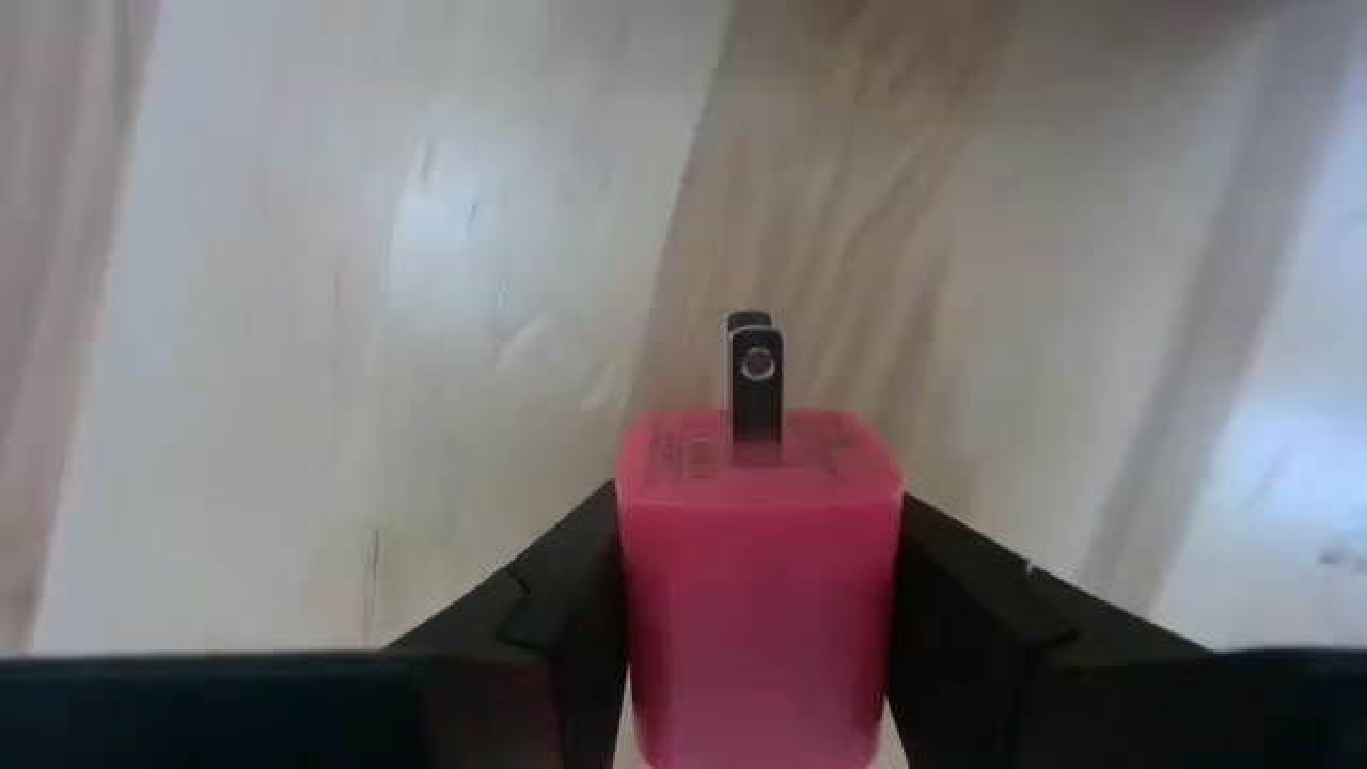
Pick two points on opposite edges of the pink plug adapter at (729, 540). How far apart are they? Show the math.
True size ≈ 3.2 cm
Endpoints: (622, 540), (896, 540)
Size in the image = 896 - 622 = 274 px
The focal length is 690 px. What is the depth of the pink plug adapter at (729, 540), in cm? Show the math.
Distance from the camera = focal length × true size / size in the image = 690 × 3.2 / 274 = 8.1 cm
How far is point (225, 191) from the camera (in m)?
0.116
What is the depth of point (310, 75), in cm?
11.4
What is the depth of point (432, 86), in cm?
11.6
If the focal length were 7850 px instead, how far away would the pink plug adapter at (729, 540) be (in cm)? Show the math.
Distance from the camera = focal length × true size / size in the image = 7850 × 3.2 / 274 = 91.7 cm
